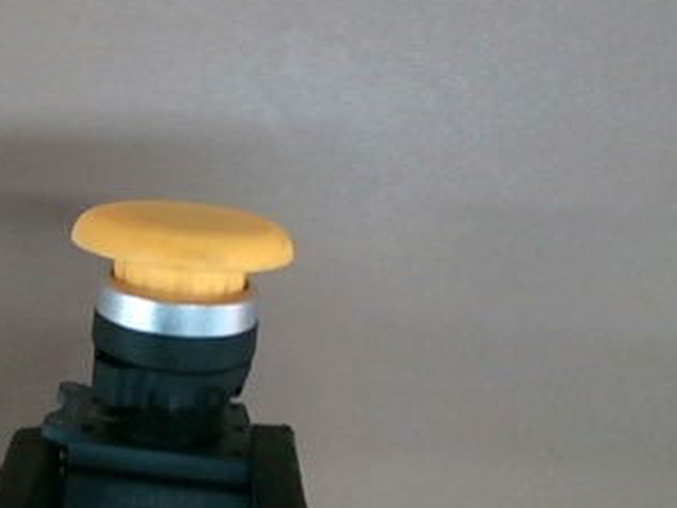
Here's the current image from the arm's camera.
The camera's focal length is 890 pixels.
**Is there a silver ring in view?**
Yes, there is.

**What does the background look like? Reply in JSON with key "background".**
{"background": "plain grey surface"}

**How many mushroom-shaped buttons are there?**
There is one mushroom-shaped button.

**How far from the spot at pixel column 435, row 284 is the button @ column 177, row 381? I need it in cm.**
14.5 cm

